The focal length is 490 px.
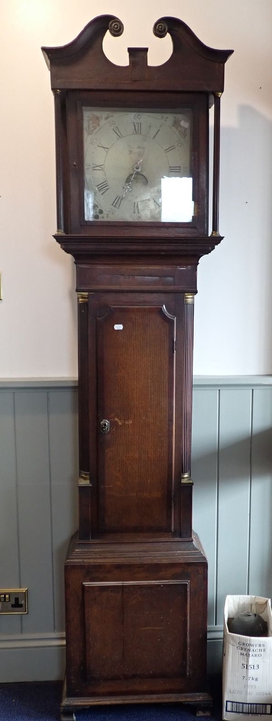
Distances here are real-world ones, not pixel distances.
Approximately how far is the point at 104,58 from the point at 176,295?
70 cm

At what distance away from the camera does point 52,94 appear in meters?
1.56

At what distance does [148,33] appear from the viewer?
164cm

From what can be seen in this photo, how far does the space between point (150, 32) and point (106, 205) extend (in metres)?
0.69

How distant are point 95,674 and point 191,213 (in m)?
1.49

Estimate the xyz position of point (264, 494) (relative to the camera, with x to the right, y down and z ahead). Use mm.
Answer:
(481, 501, 1831)

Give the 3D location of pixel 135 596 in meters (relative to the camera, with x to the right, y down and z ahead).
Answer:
(0.00, 0.75, 1.55)

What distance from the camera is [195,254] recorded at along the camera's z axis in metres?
1.47

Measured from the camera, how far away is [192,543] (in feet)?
5.21

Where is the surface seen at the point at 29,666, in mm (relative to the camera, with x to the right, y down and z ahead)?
(-392, 1127, 1804)

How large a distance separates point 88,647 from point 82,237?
1.28m

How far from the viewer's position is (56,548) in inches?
70.6

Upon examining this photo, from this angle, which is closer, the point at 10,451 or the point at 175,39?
the point at 175,39

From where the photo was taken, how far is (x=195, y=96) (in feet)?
4.65

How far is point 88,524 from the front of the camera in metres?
1.56

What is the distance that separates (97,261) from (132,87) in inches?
19.6

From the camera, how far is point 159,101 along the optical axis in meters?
1.42

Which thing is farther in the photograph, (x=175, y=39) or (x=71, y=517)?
(x=71, y=517)

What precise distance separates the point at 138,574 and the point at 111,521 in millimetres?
185

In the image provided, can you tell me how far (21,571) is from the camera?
1.79 meters

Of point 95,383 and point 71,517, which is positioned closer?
point 95,383
